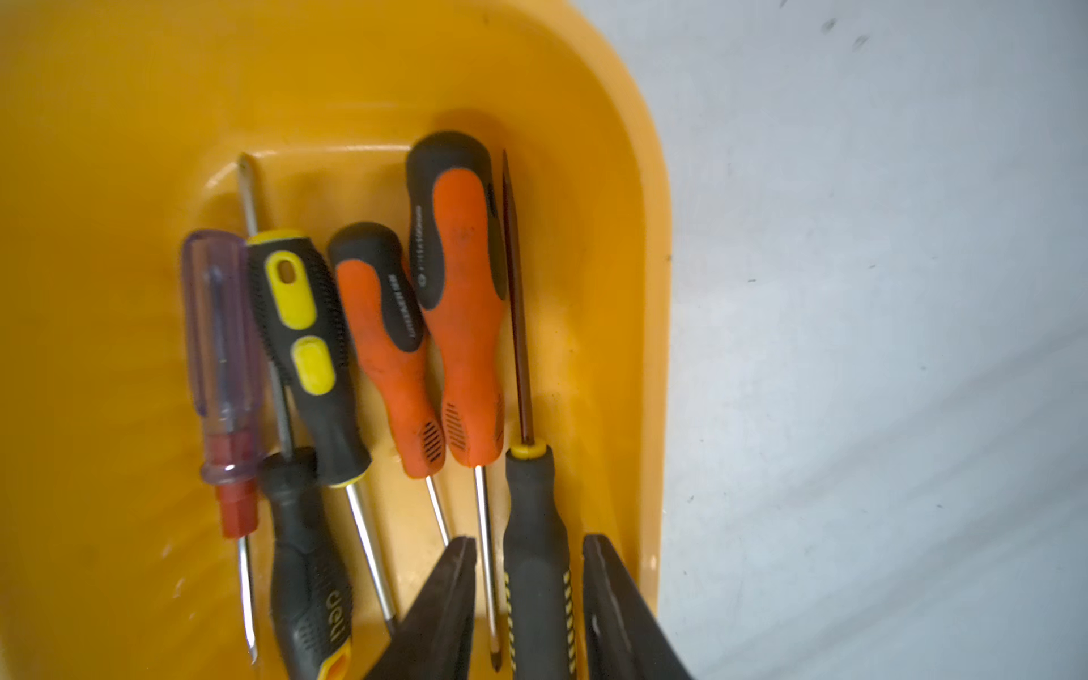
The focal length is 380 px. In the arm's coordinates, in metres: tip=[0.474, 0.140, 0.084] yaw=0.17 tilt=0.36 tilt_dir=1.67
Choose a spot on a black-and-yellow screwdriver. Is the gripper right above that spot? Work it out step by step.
Black-and-yellow screwdriver: at (536, 531)
Where the gripper would land: (527, 481)
Error right in the picture: about 0.004 m
Error up in the picture: about -0.017 m
Picture right, in the arm's axes = (cos(yaw), sin(yaw)) = (cos(0.17), sin(0.17)) = (0.986, 0.169)
Picture up, in the arm's axes = (-sin(yaw), cos(yaw)) = (-0.169, 0.986)
Move = error right * picture right + error up * picture up = 0.004 * (0.986, 0.169) + (-0.017) * (-0.169, 0.986) = (0.007, -0.016) m
Target = tip + move = (0.474, 0.140) + (0.007, -0.016) = (0.481, 0.124) m
Length of the move = sqrt(0.007^2 + (-0.016)^2) = 0.017 m
Lined up (within 0.02 m)? 0.017 < 0.02, so yes
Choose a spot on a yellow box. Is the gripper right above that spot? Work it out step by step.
Yellow box: at (647, 236)
Where the gripper would land: (527, 481)
Error right in the picture: about 0.025 m
Error up in the picture: about 0.073 m
Picture right, in the arm's axes = (cos(yaw), sin(yaw)) = (cos(0.17), sin(0.17)) = (0.986, 0.169)
Picture up, in the arm's axes = (-sin(yaw), cos(yaw)) = (-0.169, 0.986)
Move = error right * picture right + error up * picture up = 0.025 * (0.986, 0.169) + 0.073 * (-0.169, 0.986) = (0.012, 0.076) m
Target = tip + move = (0.474, 0.140) + (0.012, 0.076) = (0.486, 0.216) m
Length of the move = sqrt(0.012^2 + 0.076^2) = 0.077 m
Lined up (within 0.02 m)? 0.077 >= 0.02, so no
